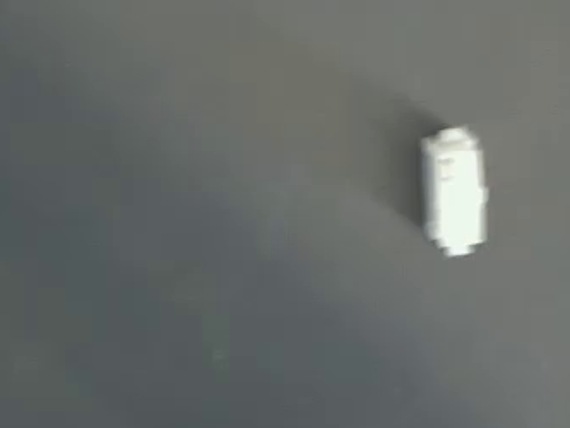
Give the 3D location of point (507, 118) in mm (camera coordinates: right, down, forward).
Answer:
(58, -24, 272)

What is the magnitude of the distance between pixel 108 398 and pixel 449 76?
12.8 cm

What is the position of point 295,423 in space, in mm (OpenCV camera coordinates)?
(3, 59, 291)

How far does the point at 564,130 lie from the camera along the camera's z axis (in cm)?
27.2

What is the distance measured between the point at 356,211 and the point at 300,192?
0.02m

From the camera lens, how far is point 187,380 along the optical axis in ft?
0.95

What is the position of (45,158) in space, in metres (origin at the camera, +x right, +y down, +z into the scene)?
(-0.063, -0.015, 0.277)

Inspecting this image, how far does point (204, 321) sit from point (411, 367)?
59 millimetres

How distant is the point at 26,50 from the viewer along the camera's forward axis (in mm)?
271

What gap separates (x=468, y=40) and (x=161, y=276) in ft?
0.33

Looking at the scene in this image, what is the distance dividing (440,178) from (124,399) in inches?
4.29

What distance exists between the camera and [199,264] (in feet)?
0.93

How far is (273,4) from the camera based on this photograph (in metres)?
0.27

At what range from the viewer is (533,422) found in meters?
0.29

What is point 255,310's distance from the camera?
0.28m

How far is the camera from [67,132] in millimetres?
275

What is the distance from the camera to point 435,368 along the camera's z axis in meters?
0.29

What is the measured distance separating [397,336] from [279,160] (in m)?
0.06
